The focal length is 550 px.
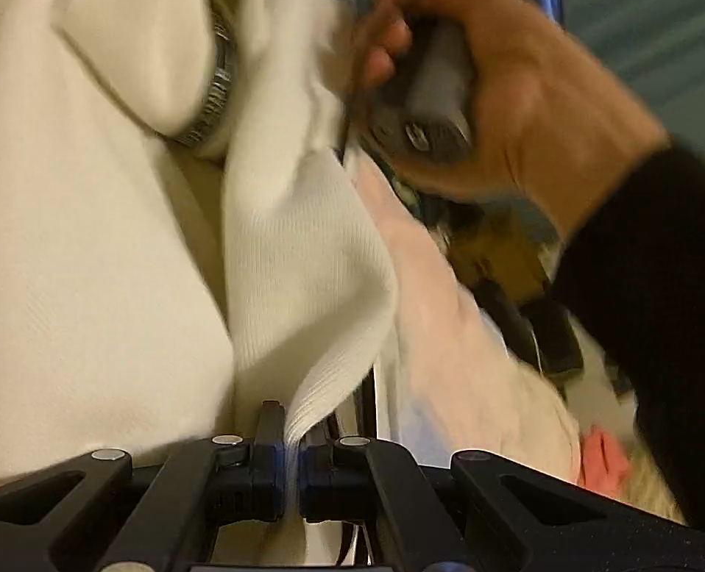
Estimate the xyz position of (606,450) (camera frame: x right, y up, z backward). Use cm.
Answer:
(54.5, -34.2, -104.4)

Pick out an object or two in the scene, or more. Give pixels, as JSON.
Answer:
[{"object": "cream white garment", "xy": [14, 82]}, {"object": "black-and-white lettered band", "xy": [216, 97]}]

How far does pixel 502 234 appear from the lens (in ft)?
5.678

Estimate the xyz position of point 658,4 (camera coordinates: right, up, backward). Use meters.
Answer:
(1.060, 0.936, -1.475)

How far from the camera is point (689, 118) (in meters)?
1.779

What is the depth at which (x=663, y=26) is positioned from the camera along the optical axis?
5.010ft

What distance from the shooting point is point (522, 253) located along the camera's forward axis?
5.605 feet

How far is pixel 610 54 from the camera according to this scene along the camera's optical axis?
160.2cm

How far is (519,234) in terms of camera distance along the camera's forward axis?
66.56 inches

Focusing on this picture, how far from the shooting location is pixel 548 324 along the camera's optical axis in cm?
180.1

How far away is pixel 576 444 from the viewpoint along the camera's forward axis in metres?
1.000
